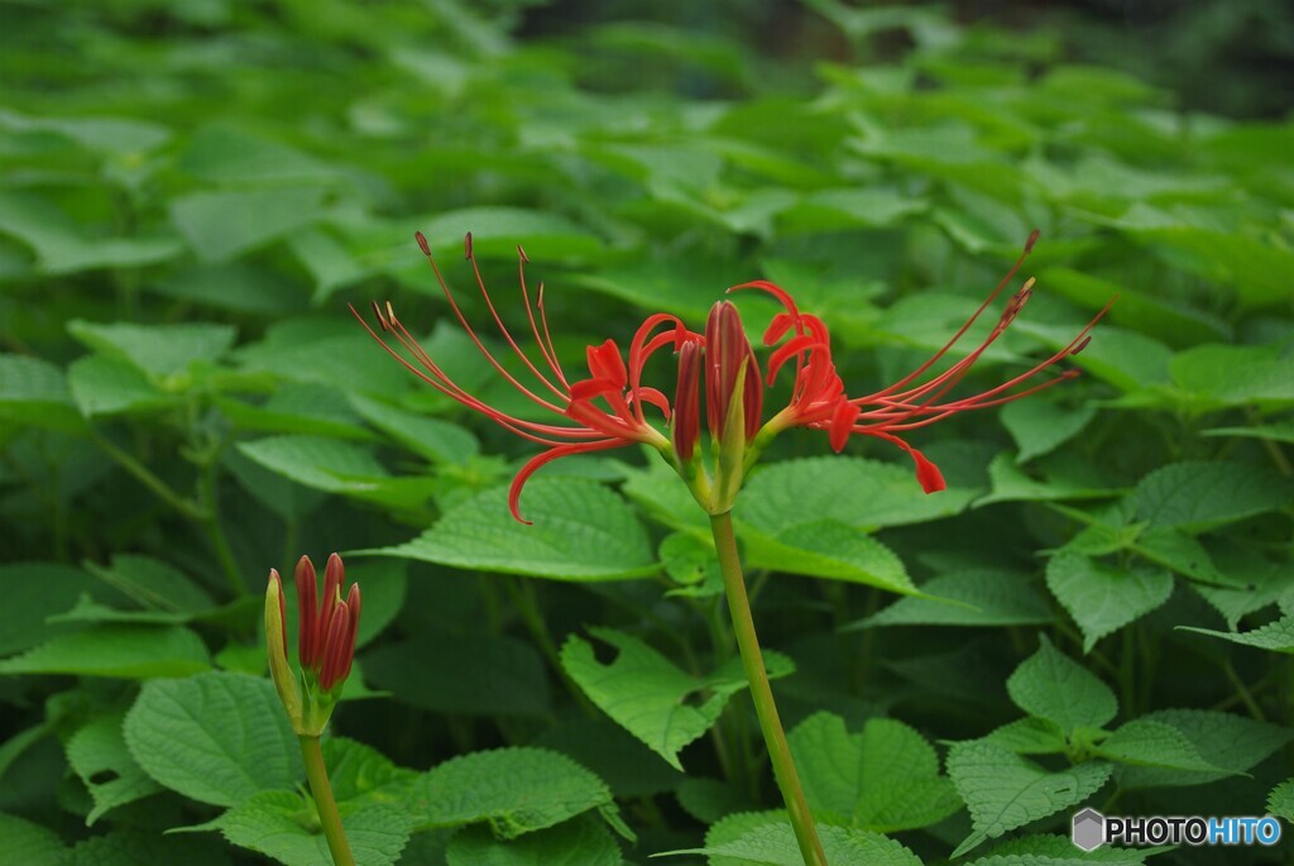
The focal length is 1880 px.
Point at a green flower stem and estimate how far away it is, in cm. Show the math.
Location: (762, 690)
Edge pixels: (713, 515), (811, 864)
Apparent size = sqrt((811 - 713)^2 + (864 - 515)^2) = 362 px
True size ≈ 8.4 cm
Distance = focal length * true size / apparent size = 1880 * 8.4 / 362 = 43.6 cm
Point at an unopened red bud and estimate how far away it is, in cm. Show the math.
Location: (729, 371)
Edge pixels: (723, 301), (747, 439)
Apparent size = sqrt((747 - 723)^2 + (439 - 301)^2) = 140 px
True size ≈ 3.2 cm
Distance = focal length * true size / apparent size = 1880 * 3.2 / 140 = 43.0 cm
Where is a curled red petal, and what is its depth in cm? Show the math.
Location: (547, 460)
Edge pixels: (507, 496), (628, 439)
Apparent size = sqrt((628 - 507)^2 + (496 - 439)^2) = 134 px
True size ≈ 3.1 cm
Distance = focal length * true size / apparent size = 1880 * 3.1 / 134 = 43.5 cm
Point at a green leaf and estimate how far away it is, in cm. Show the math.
Location: (544, 545)
Edge pixels: (365, 550), (645, 532)
Apparent size = sqrt((645 - 365)^2 + (550 - 532)^2) = 281 px
True size ≈ 8.4 cm
Distance = focal length * true size / apparent size = 1880 * 8.4 / 281 = 56.2 cm
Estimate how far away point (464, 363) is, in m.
0.729
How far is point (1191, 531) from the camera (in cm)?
59.0
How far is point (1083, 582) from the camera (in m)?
0.566
